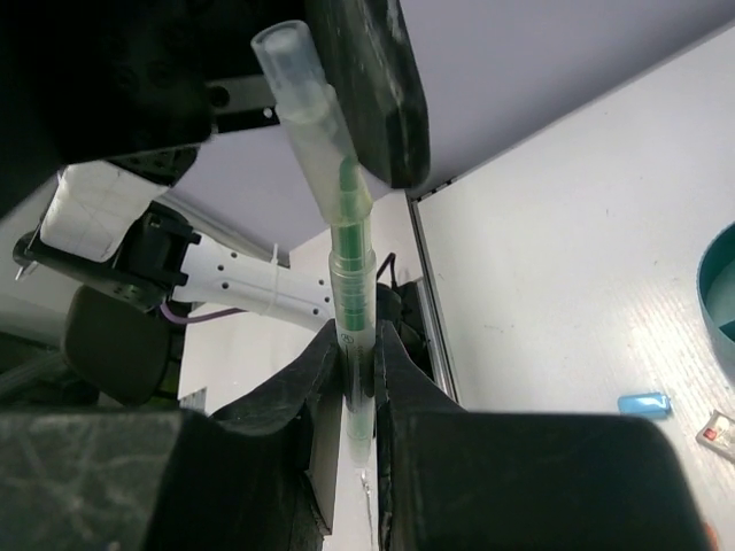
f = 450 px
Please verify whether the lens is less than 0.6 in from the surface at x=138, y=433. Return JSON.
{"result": false}
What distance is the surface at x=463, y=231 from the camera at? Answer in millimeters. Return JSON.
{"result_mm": 679}
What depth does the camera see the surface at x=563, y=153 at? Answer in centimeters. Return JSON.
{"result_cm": 63.1}
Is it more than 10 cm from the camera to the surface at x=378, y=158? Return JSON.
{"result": false}
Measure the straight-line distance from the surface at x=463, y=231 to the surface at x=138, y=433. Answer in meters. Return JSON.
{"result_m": 0.666}
